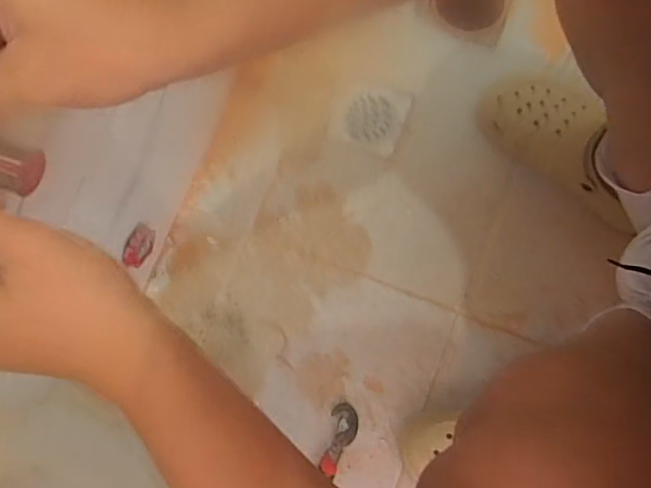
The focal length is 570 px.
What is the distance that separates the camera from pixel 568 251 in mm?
748

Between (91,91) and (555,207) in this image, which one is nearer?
(91,91)

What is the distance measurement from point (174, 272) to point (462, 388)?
415 millimetres

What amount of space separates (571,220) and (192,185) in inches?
20.57

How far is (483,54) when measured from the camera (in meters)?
0.828

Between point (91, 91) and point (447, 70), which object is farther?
point (447, 70)

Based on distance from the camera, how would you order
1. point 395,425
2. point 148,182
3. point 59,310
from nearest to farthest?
point 59,310, point 395,425, point 148,182

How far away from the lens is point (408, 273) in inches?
30.36

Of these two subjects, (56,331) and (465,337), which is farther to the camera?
(465,337)

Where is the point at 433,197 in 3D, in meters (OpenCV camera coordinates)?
(0.151, -0.065, 0.793)

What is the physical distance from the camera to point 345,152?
2.654 feet

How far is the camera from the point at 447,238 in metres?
0.778

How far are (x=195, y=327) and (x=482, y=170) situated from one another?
0.454 m

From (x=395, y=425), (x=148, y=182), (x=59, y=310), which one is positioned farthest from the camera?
(x=148, y=182)

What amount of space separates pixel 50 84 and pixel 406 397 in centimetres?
60.1

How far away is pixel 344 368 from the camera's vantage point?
0.753m

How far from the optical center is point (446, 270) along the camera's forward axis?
769 mm

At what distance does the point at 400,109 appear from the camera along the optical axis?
0.822 m

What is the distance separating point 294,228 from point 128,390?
521 millimetres

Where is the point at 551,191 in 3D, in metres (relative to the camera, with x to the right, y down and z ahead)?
(0.310, -0.072, 0.776)

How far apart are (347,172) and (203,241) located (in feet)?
0.735

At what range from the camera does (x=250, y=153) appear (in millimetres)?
814

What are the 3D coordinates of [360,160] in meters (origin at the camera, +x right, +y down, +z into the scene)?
(0.050, -0.119, 0.808)
